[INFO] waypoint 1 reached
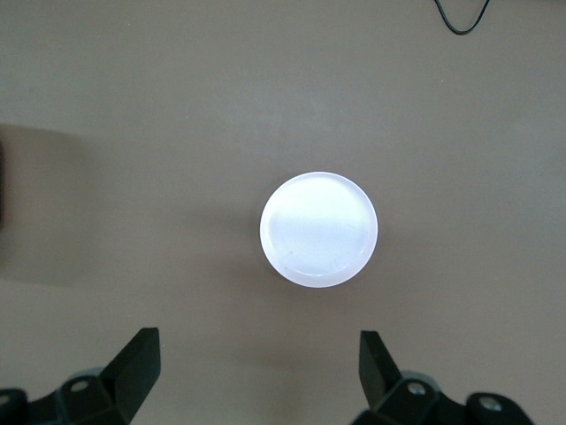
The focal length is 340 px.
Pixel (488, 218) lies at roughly 0.541 m from the camera.
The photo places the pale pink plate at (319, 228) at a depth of 0.545 m.
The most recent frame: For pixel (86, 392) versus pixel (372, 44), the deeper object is pixel (372, 44).
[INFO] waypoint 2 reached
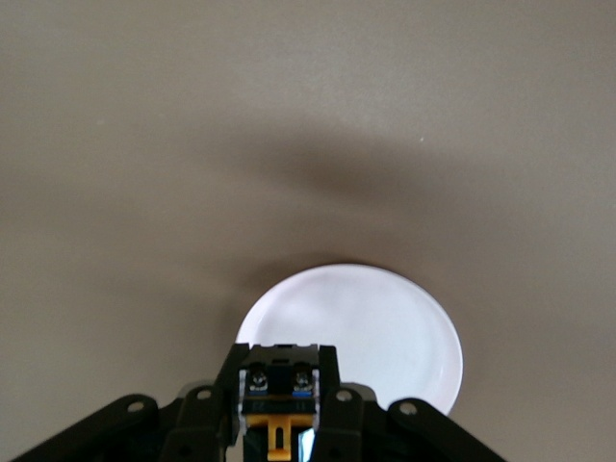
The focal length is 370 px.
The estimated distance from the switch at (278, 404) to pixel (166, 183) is 0.215 m.
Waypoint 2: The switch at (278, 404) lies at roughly 0.126 m from the camera.
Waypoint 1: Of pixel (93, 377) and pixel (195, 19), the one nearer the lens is pixel (93, 377).
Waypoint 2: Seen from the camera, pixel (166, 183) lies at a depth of 0.289 m.
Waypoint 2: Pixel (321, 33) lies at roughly 0.249 m from the camera.
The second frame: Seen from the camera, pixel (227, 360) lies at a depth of 0.143 m.
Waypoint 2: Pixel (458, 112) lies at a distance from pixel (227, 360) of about 0.218 m.
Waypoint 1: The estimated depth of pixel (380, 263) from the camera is 0.555 m.
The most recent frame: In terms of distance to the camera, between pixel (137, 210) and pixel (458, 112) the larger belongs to pixel (137, 210).
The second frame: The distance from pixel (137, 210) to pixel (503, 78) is 0.285 m.
